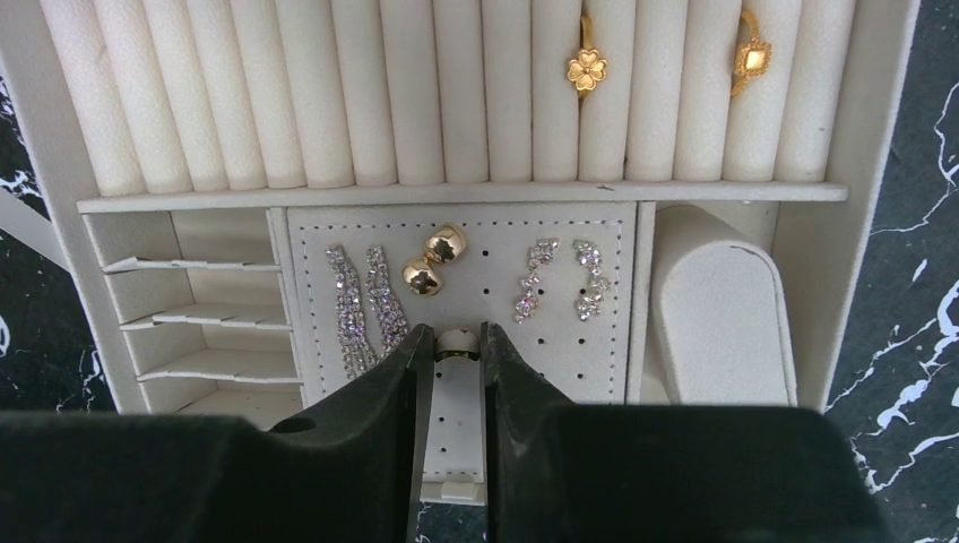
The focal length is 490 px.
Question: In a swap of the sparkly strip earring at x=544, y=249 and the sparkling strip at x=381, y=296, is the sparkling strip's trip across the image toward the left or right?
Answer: right

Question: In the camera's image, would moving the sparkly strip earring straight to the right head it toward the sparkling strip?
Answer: no

